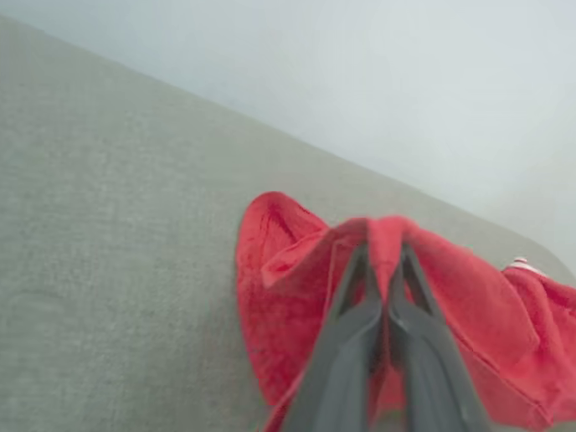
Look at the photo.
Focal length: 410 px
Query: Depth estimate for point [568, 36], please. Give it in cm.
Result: The scene depth at point [568, 36] is 56.5 cm.
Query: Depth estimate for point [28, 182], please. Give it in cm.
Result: The scene depth at point [28, 182] is 24.0 cm.
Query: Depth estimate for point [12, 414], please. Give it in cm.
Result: The scene depth at point [12, 414] is 16.2 cm.
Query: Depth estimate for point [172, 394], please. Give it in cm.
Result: The scene depth at point [172, 394] is 19.1 cm.
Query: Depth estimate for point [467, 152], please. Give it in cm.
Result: The scene depth at point [467, 152] is 67.7 cm.
